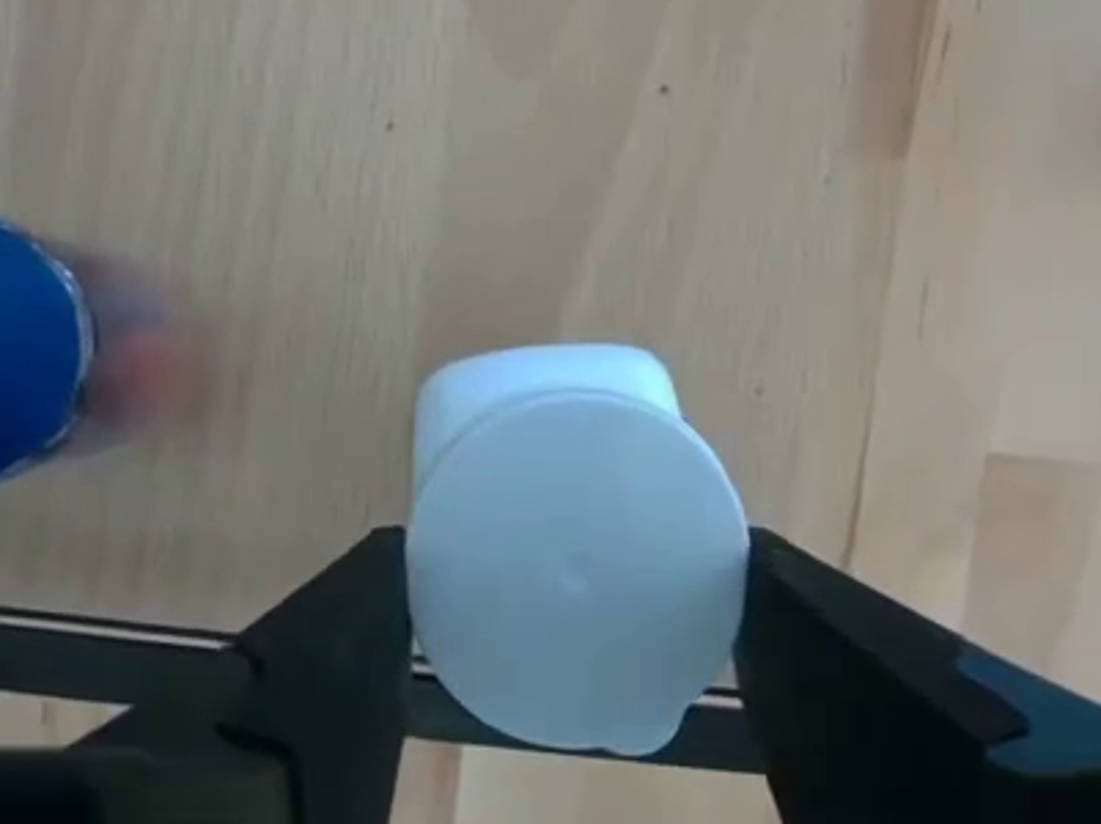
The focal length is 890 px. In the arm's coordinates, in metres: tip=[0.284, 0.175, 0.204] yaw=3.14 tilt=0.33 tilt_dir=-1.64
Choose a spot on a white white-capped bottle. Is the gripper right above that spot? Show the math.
White white-capped bottle: pixel (572, 556)
Spot straight below the gripper: (583, 562)
Gap right in the picture ~ -0.003 m
Gap up in the picture ~ 0.004 m
Picture right, in the arm's axes = (cos(yaw), sin(yaw)) = (cos(3.14), sin(3.14)) = (-1.000, 0.002)
Picture up, in the arm's axes = (-sin(yaw), cos(yaw)) = (-0.002, -1.000)
Move = gap right * picture right + gap up * picture up = -0.003 * (-1.000, 0.002) + 0.004 * (-0.002, -1.000) = (0.003, -0.004) m
Target = tip + move = (0.284, 0.175) + (0.003, -0.004) = (0.287, 0.171) m
Length of the move = sqrt(0.003**2 + (-0.004)**2) = 0.005 m
Lined up (within 0.02 m)? 0.005 < 0.02, so yes
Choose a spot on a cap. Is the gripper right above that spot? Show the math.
Cap: pixel (723, 630)
Spot straight below the gripper: (583, 562)
Gap right in the picture ~ 0.014 m
Gap up in the picture ~ -0.005 m
Picture right, in the arm's axes = (cos(yaw), sin(yaw)) = (cos(3.14), sin(3.14)) = (-1.000, 0.002)
Picture up, in the arm's axes = (-sin(yaw), cos(yaw)) = (-0.002, -1.000)
Move = gap right * picture right + gap up * picture up = 0.014 * (-1.000, 0.002) + (-0.005) * (-0.002, -1.000) = (-0.014, 0.005) m
Target = tip + move = (0.284, 0.175) + (-0.014, 0.005) = (0.270, 0.180) m
Length of the move = sqrt((-0.014)**2 + 0.005**2) = 0.015 m
Lined up (within 0.02 m)? 0.015 < 0.02, so yes
